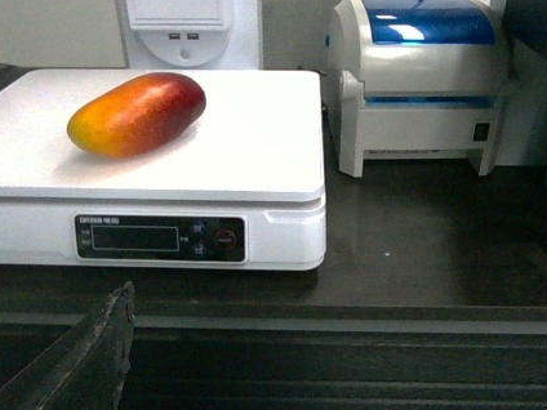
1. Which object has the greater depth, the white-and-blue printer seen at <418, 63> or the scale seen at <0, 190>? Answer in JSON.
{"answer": "white-and-blue printer"}
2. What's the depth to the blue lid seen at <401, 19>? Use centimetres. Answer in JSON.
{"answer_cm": 52.9}
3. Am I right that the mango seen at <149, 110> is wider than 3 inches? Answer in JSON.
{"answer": false}
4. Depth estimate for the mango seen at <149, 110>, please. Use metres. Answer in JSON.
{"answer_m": 0.409}
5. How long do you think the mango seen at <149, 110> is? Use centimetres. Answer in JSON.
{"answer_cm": 11.1}
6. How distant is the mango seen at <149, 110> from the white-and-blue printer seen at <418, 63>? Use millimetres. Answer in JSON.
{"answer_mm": 264}
